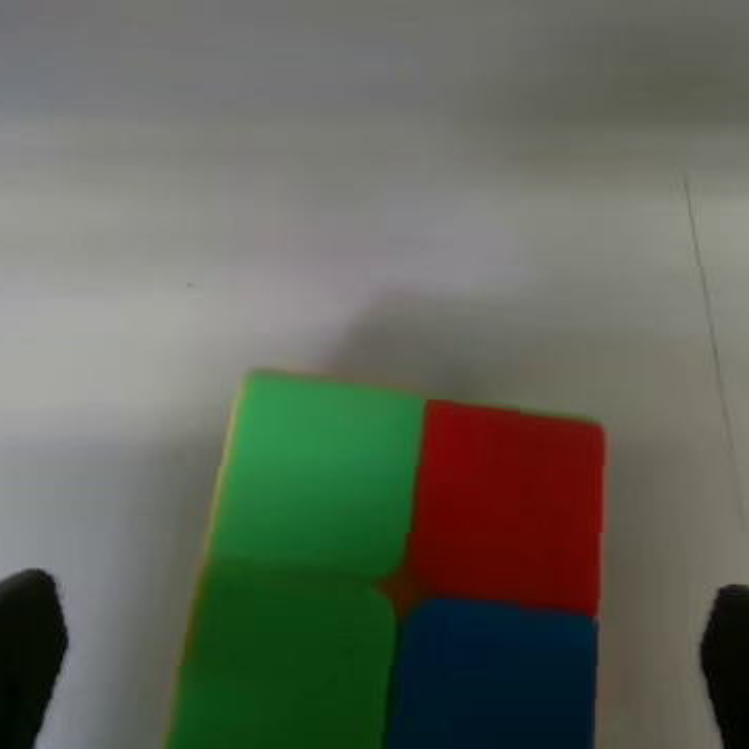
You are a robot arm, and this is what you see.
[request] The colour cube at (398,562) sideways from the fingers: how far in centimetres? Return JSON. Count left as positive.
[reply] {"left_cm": -0.2}
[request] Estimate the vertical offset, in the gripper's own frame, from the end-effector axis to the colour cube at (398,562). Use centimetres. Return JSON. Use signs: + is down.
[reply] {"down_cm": -0.3}
